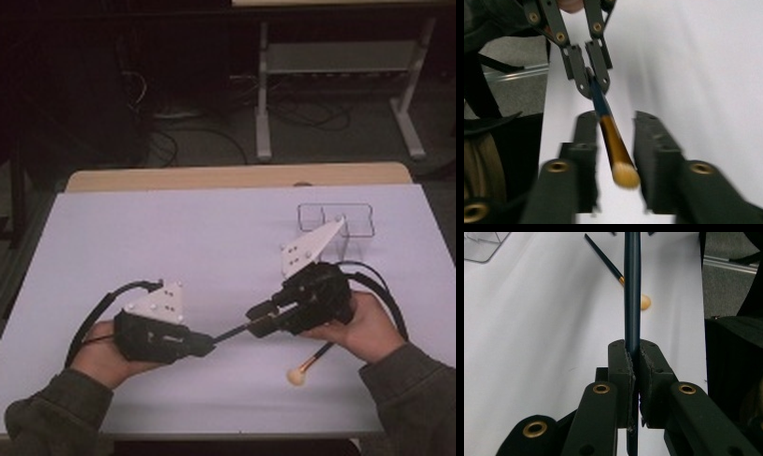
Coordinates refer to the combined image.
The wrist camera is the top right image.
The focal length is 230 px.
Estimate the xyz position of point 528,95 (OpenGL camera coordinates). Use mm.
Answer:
(-408, 78, -1088)

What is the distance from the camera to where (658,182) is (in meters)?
0.08

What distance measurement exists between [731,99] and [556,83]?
217 mm

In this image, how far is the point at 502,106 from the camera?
1075mm

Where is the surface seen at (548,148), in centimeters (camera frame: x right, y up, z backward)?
(-7.6, -4.2, -26.3)

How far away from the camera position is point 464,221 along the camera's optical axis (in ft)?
0.18

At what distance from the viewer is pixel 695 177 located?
2.78 inches

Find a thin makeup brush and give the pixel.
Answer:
[609,134]

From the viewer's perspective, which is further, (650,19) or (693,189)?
(650,19)

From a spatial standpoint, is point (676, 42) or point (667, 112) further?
point (676, 42)

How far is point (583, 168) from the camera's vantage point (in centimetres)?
7.9

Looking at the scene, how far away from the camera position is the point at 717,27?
341mm

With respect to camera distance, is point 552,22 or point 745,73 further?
point 745,73

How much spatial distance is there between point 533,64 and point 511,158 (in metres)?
0.94

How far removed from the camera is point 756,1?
360 millimetres

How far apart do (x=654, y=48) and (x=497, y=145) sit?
305mm

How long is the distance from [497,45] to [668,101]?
4.634 feet

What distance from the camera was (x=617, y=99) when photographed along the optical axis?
0.29 meters
